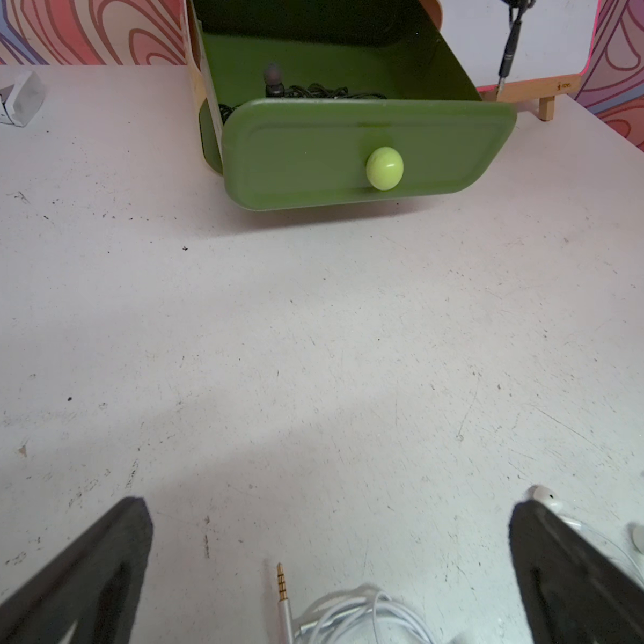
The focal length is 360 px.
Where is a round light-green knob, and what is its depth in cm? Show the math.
Pixel: (385, 166)
Opposite edges: (370, 154), (399, 182)
Size in the image = sqrt((399 - 370)**2 + (182 - 154)**2) = 40 px
Physical size ~ 2.4 cm
Depth = focal length * physical size / size in the image = 360 * 2.4 / 40 = 21.6 cm
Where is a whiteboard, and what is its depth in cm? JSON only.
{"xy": [553, 52], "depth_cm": 49.8}
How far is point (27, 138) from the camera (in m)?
0.323
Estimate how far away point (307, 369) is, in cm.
24.9
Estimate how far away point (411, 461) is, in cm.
22.7
